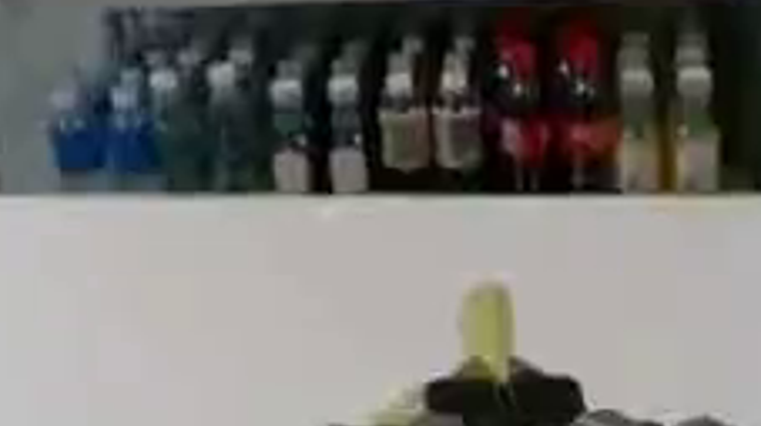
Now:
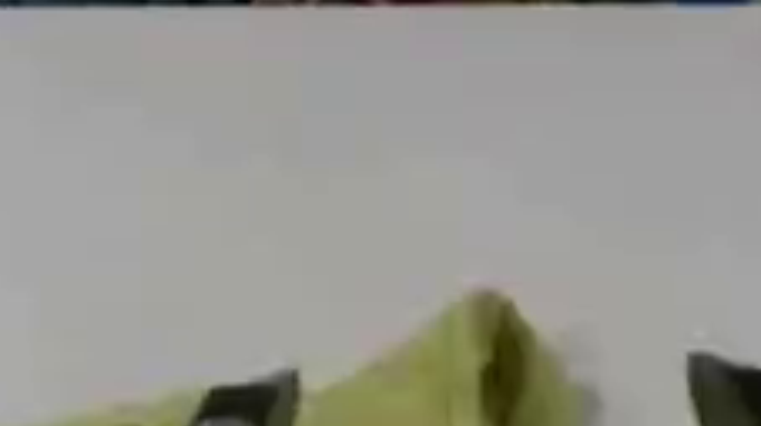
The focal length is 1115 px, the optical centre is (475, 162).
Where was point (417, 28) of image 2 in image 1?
[551, 224]
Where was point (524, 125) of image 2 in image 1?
[677, 367]
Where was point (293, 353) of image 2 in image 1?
out of view
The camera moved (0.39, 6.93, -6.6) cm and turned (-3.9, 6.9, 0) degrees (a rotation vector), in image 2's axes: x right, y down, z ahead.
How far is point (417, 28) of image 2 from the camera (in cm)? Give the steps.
Same point in image 1: (551, 224)
Lens distortion: small
Corrected for the turn = (551, 224) rotated by (3.9, -6.9, 0) degrees = (416, 148)
Disparity in y = 148 - 28 = 120 px
Pixels from centre = 148 - 162 = -14 px
Depth = (focal length * move down - pixels from centre * move ahead) / disparity = (1115 * 6.93 - (-14) * (-6.6)) / 120 = (7726.95 - 92.4) / 120 = 7634.55 / 120 = 63.6 cm
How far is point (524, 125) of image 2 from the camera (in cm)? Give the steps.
Same point in image 1: (677, 367)
Lens distortion: small
Corrected for the turn = (677, 367) rotated by (3.9, -6.9, 0) degrees = (539, 287)
Disparity in y = 287 - 125 = 162 px
Pixels from centre = 287 - 162 = 125 px
Depth = (focal length * move down - pixels from centre * move ahead) / disparity = (1115 * 6.93 - 125 * (-6.6)) / 162 = (7726.95 - (-825)) / 162 = 8551.95 / 162 = 52.8 cm
